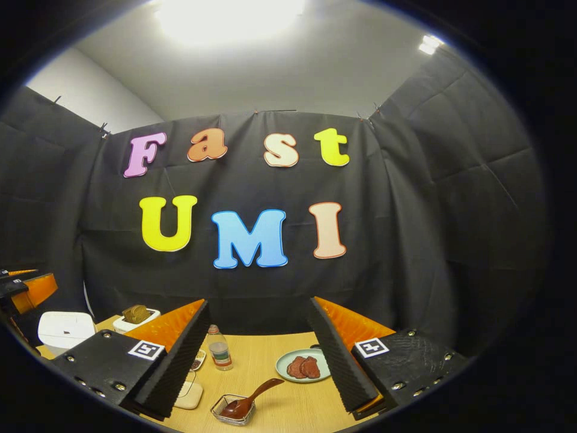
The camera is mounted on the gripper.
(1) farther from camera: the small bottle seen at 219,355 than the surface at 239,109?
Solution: no
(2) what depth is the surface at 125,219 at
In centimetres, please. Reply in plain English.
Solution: The surface at 125,219 sits about 75.5 cm away.
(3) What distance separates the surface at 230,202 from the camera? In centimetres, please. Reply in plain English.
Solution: Roughly 91.6 cm from the viewpoint.
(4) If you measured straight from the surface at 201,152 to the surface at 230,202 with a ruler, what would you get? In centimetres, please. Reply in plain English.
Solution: approx 38.6 cm
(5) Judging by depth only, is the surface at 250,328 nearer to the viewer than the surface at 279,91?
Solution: yes
